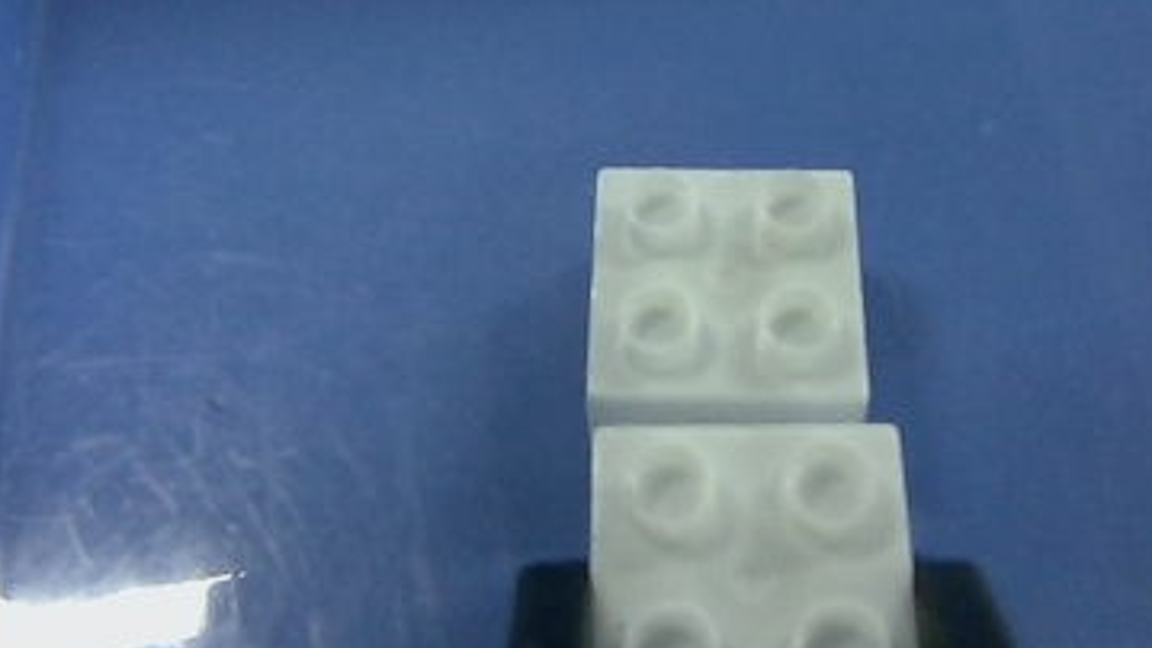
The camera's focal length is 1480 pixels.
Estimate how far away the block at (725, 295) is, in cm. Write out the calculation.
Real size ≈ 3.1 cm
Opposite edges: (592, 295), (858, 295)
Size in pixels = 858 - 592 = 266 px
Depth = focal length × real size / size in pixels = 1480 × 3.1 / 266 = 17.2 cm
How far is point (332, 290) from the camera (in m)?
0.199
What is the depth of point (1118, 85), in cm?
21.8
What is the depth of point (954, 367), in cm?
19.0
